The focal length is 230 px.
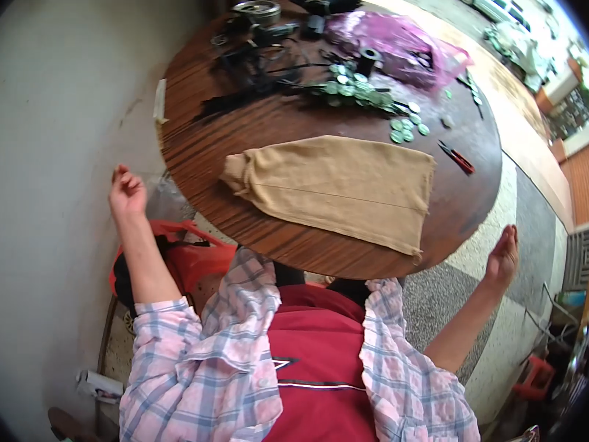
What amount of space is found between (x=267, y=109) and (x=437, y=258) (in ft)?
1.322

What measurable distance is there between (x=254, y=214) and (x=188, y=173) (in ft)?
0.446

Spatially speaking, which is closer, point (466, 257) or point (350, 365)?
point (350, 365)

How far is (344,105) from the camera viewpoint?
0.366 metres

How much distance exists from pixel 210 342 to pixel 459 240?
430mm

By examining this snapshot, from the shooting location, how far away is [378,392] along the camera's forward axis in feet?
0.584

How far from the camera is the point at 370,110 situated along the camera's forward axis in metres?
0.371

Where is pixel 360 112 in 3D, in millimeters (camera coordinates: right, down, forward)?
(123, -198, 370)

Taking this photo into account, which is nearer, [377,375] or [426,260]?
[377,375]

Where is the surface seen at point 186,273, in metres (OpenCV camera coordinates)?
(-0.312, 0.154, 0.594)

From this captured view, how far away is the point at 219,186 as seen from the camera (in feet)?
1.138

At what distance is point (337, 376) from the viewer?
201 millimetres

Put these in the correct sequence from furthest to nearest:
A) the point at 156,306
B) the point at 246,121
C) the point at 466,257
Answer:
the point at 466,257
the point at 246,121
the point at 156,306

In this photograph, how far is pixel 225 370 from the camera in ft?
0.627

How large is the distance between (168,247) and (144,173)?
1.709ft

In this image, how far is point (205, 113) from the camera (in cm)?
37.0

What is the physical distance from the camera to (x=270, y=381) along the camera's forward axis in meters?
0.182

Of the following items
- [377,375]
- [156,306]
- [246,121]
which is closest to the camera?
[377,375]

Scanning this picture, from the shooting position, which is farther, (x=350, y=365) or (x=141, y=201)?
(x=141, y=201)

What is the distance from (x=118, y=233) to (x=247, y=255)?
26.1 centimetres

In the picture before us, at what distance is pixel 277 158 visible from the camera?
34.6cm

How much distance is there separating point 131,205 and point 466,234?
1.955 ft

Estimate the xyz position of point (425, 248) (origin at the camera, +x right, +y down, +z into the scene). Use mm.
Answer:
(223, 47, 335)
